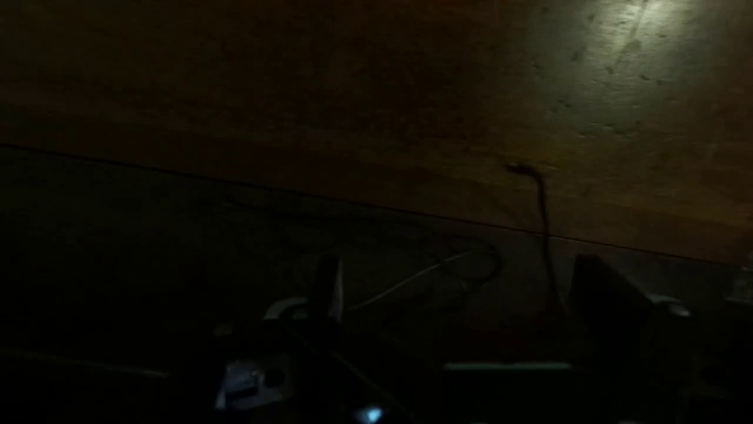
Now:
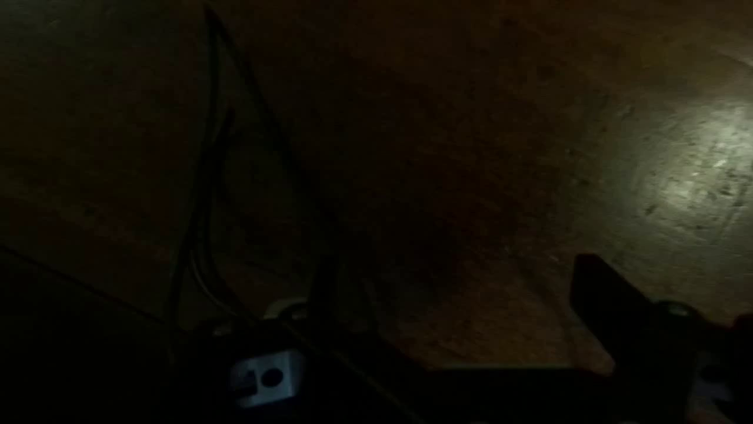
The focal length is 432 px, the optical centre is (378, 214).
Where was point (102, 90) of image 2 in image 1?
[186, 23]
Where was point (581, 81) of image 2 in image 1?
out of view
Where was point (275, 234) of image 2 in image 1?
[345, 102]
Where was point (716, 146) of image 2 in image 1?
out of view
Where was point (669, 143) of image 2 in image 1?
out of view
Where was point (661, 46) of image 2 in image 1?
out of view
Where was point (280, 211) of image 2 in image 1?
[345, 83]
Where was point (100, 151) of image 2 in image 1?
[196, 72]
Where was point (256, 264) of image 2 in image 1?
[336, 127]
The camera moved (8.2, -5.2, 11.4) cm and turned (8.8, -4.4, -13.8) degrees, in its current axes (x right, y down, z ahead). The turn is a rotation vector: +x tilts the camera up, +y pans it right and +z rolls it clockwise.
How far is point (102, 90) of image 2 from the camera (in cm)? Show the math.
In image 1: (186, 23)
Lens distortion: small
With the camera's turn undone = (186, 23) rotated by (-8.8, 4.4, 13.8) degrees = (273, 69)
Disparity in x = 273 - 102 = 171 px
Pixels from centre = 273 - 378 = -105 px
Depth = (focal length × move right - pixels from centre × move ahead) / disparity = (432 × 8.2 - (-105) × 11.4) / 171 = (3542.4 - (-1197)) / 171 = 4739.4 / 171 = 27.7 cm
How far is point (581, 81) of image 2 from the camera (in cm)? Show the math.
In image 1: out of view, so can't triangulate
Depth by eye ≈ 23.2 cm
